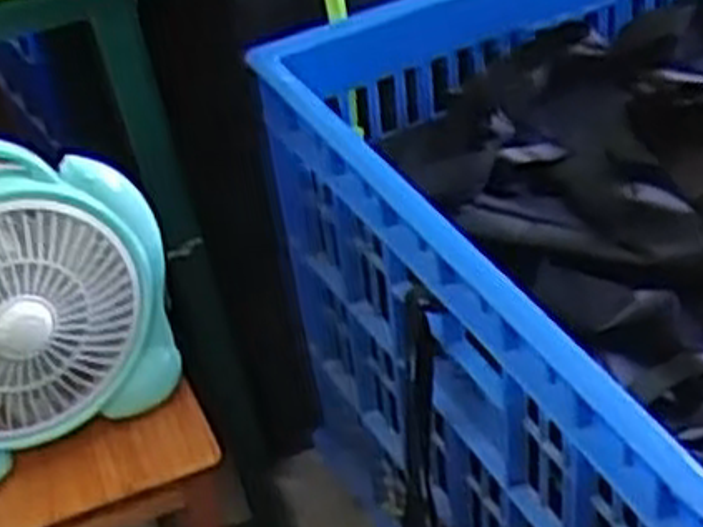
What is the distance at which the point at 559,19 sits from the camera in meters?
1.251

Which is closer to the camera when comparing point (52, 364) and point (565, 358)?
point (565, 358)

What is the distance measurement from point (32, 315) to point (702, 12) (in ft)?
2.129

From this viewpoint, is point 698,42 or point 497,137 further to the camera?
point 698,42

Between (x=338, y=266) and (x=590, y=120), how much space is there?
0.258 meters

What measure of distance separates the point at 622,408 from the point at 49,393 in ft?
1.431

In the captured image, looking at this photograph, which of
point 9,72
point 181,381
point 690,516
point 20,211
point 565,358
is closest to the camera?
point 690,516

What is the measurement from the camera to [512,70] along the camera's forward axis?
3.757 feet

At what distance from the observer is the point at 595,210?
1048mm

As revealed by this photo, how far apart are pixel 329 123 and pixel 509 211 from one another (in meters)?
0.163

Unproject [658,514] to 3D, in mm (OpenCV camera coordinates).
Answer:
(181, 148, 754)

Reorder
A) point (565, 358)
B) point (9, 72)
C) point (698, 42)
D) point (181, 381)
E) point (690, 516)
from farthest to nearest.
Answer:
point (9, 72) → point (698, 42) → point (181, 381) → point (565, 358) → point (690, 516)

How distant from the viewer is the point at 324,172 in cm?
105.4

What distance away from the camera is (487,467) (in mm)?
992

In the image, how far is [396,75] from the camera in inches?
44.78

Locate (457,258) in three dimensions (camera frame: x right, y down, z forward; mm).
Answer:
(75, -4, 897)

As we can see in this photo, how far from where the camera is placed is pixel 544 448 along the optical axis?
90.0 cm

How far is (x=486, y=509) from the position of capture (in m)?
1.037

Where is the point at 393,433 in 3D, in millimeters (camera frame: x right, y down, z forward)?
(39, 158, 1193)

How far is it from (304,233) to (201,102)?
0.151 meters

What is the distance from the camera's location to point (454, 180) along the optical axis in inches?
39.83

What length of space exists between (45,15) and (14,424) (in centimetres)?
31.4

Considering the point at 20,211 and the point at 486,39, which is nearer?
the point at 20,211
